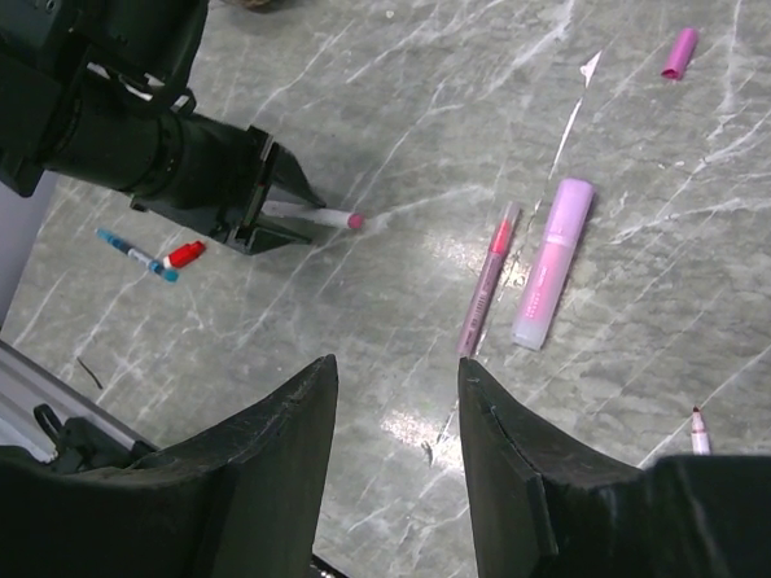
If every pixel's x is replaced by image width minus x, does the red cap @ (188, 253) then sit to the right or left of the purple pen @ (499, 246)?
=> Right.
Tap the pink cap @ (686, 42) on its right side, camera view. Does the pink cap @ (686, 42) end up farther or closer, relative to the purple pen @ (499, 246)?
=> Closer.
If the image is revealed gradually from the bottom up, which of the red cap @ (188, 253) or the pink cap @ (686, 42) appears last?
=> The pink cap.
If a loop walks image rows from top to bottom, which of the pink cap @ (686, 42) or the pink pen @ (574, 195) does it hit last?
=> The pink pen.
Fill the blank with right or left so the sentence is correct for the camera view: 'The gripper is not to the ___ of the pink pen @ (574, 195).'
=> Right.
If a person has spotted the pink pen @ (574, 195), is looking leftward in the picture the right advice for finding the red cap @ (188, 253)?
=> Yes.
